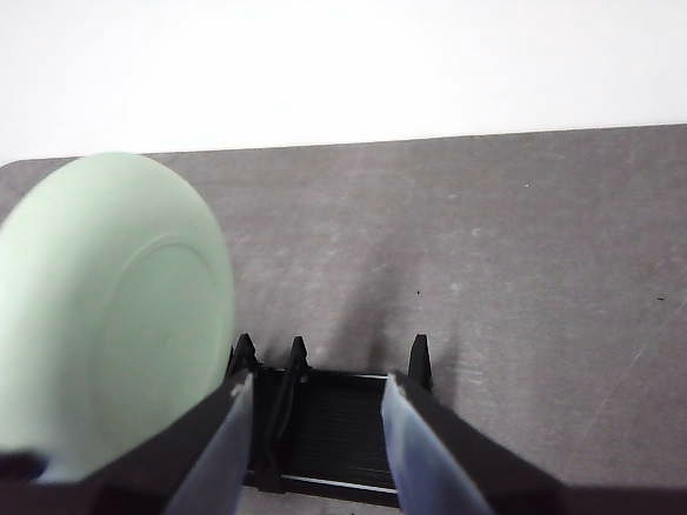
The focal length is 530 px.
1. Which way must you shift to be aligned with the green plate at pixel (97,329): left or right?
left
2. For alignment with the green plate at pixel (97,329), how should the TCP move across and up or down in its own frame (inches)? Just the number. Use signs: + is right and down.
(-4.7, 2.2)
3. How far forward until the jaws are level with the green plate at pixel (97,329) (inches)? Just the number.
5.5
